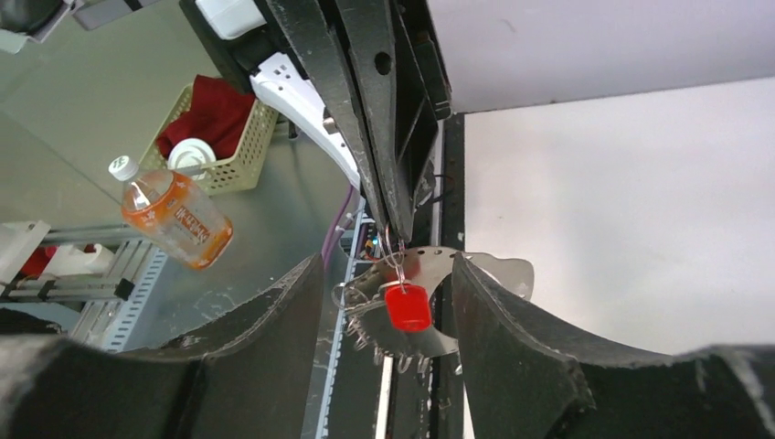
In a selfie-style mirrored version of this photo, is the basket near <232, 173> on the right side?
Options: no | yes
yes
If the orange bottle near <168, 208> were set centered on the red-headed key near <408, 304>, would some of the red-headed key near <408, 304> still show around it when seen from above?
Options: yes | no
no
If a sonar at the camera pinged, whose echo would come back last, the red-headed key near <408, 304> or the orange bottle near <168, 208>?
Options: the red-headed key | the orange bottle
the orange bottle
Would a camera move just long enough to touch the orange bottle near <168, 208> be too short to touch the red-headed key near <408, 304>?
Options: no | yes
no
Would the orange bottle near <168, 208> get closer to the centre if the camera's view shifted right?
Options: no | yes
no
Which would survive longer if the image were gradually cropped from the right: the orange bottle near <168, 208> or the red-headed key near <408, 304>?
Options: the red-headed key | the orange bottle
the orange bottle
